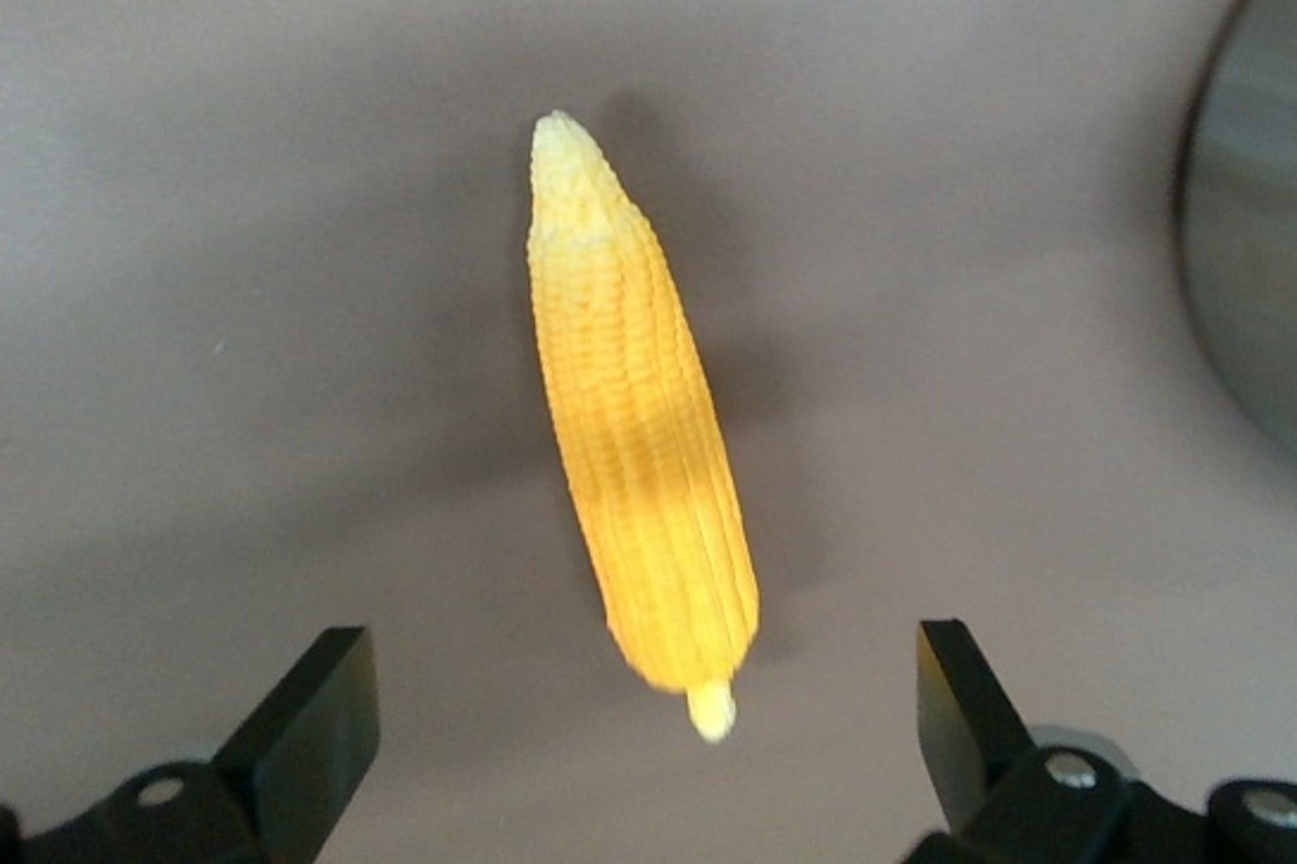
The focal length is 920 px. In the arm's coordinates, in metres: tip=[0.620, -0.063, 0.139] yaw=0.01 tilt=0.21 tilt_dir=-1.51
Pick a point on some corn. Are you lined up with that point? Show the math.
Corn: pixel (634, 415)
Going straight down, the gripper lands at: (664, 392)
Offset right in the picture ≈ -0.009 m
Offset up in the picture ≈ -0.005 m
Picture right, in the arm's axes = (cos(yaw), sin(yaw)) = (cos(0.01), sin(0.01)) = (1.000, 0.010)
Picture up, in the arm's axes = (-sin(yaw), cos(yaw)) = (-0.010, 1.000)
Move = offset right · picture right + offset up · picture up = -0.009 · (1.000, 0.010) + (-0.005) · (-0.010, 1.000) = (-0.009, -0.005) m
Target = tip + move = (0.620, -0.063) + (-0.009, -0.005) = (0.611, -0.068) m
Distance to move = √((-0.009)² + (-0.005)²) = 0.010 m
Lined up (within 0.02 m)? 0.010 < 0.02, so yes
